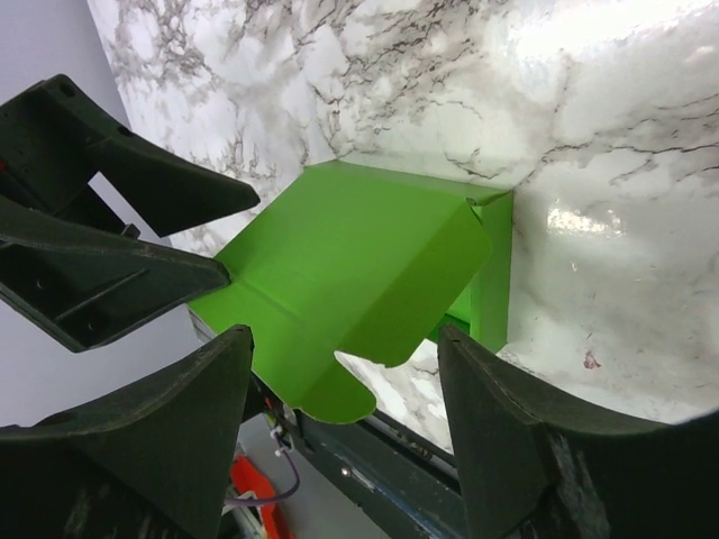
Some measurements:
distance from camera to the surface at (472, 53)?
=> about 0.179m
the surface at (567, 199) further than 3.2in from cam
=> yes
